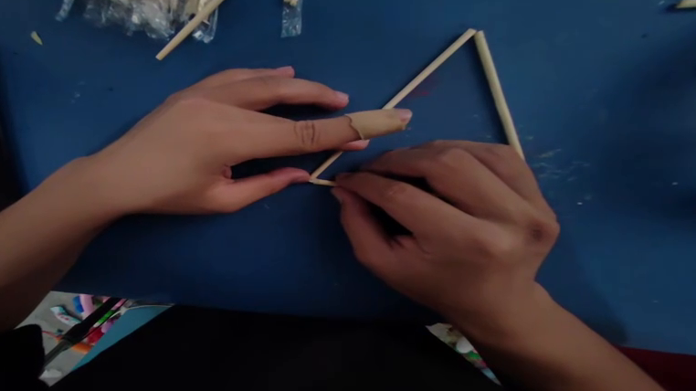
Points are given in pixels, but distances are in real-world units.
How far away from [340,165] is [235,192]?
0.250 ft

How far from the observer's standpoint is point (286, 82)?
0.157m

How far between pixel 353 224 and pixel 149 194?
0.123 meters

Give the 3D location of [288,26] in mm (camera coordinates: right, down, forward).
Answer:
(-34, -130, 174)

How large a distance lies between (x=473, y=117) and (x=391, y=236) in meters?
0.109

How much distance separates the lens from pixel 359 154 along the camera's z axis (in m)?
0.205

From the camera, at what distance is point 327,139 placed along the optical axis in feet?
0.468

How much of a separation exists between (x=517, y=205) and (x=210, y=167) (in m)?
0.138

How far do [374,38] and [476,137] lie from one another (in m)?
0.100

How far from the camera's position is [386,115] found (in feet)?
0.479

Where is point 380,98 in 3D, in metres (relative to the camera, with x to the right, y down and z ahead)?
(0.017, -0.077, 0.198)

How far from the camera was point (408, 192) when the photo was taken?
165 millimetres

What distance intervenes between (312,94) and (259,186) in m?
0.074

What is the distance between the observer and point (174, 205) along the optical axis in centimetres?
14.2

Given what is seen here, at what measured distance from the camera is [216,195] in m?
0.150

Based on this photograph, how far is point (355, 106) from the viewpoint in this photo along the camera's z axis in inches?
7.68

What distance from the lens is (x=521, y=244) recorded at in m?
0.158

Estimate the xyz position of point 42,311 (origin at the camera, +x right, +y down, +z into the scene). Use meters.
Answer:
(-1.496, 0.791, 1.055)
